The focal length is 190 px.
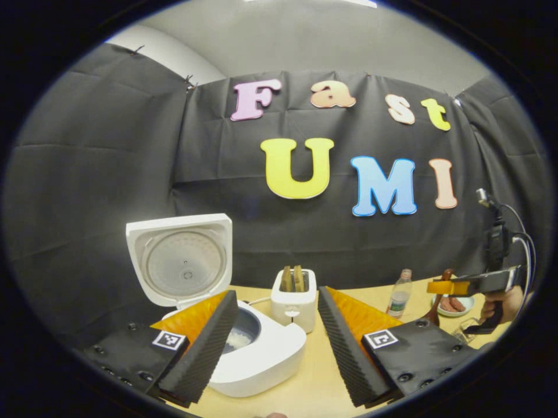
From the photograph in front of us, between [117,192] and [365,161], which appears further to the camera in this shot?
[365,161]

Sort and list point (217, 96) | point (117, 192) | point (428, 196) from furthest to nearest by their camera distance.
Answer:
point (217, 96) > point (428, 196) > point (117, 192)

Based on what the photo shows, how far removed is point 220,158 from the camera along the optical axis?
89.3 cm

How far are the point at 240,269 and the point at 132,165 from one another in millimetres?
811

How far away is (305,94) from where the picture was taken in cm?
84.8

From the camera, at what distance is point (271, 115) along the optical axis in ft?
2.857

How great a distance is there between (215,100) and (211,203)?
729 millimetres

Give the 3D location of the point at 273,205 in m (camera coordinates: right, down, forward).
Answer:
(-0.026, -0.017, 0.871)

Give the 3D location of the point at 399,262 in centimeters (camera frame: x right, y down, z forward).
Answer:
(63.2, 31.1, 78.2)

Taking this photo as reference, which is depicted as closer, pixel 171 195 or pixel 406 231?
pixel 406 231

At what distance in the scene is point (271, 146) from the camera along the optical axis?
86.0 centimetres

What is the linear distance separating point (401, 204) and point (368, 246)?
29.7 cm

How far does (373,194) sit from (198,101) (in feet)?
3.942

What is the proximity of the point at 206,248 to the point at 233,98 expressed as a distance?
985 mm

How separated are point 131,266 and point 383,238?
4.039 feet

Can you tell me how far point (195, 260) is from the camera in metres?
0.403

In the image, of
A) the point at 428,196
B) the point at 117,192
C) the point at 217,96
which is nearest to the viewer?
the point at 117,192

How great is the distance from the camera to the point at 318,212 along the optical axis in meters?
0.853

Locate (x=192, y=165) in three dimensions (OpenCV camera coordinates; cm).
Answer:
(-46.7, -26.9, 90.4)

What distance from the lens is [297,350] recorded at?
0.221 metres

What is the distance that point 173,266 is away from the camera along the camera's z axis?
362 millimetres

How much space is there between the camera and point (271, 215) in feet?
2.864
